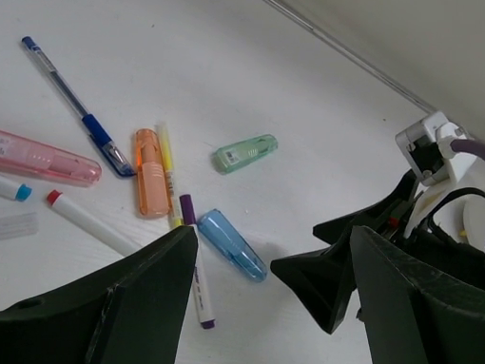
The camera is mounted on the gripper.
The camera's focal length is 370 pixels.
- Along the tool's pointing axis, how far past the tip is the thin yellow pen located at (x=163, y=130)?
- 7.6 inches.
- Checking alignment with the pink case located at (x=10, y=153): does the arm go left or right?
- Left.
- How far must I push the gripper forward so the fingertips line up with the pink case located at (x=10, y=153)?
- 4.4 inches.
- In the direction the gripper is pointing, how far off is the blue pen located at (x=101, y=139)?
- 6.2 inches.
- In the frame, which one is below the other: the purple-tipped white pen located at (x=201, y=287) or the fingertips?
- The purple-tipped white pen located at (x=201, y=287).
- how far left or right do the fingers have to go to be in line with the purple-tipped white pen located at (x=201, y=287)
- 2.7 inches to the left.
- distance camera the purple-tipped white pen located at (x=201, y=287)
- 12.8 inches.
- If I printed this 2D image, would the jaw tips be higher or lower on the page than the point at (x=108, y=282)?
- Higher.
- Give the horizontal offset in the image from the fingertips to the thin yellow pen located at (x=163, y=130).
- 4.5 inches to the left.
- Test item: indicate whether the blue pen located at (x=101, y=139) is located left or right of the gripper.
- Left.
